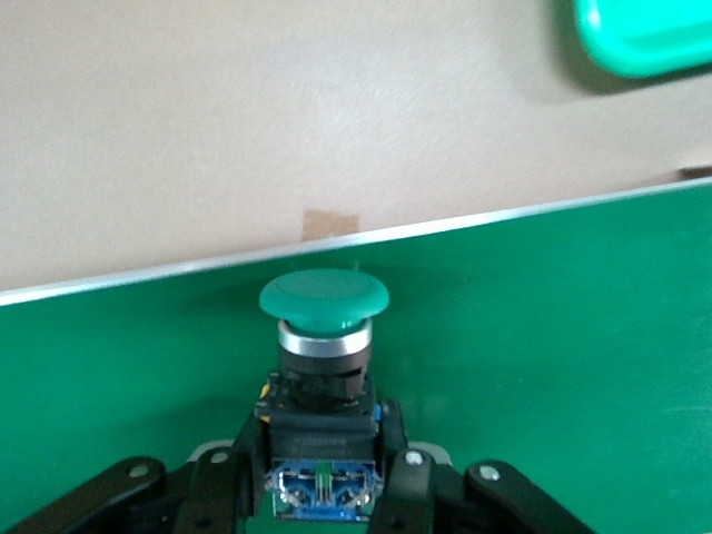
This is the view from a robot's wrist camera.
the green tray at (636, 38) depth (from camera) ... 20.8 cm
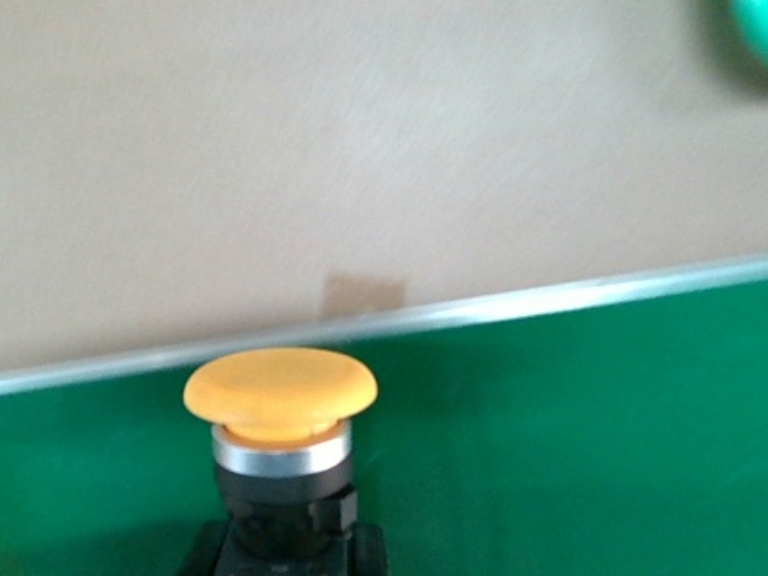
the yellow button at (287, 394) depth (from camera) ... 12.7 cm
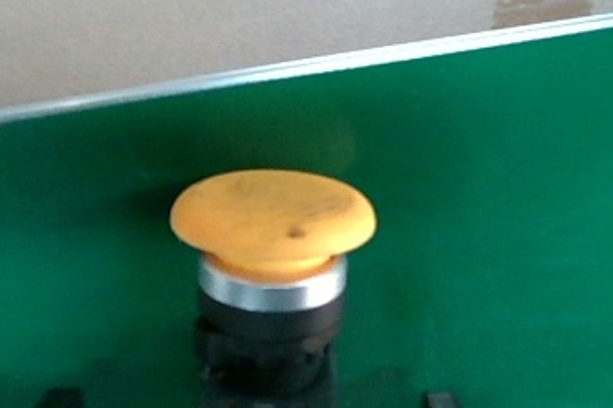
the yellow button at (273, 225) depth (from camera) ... 13.7 cm
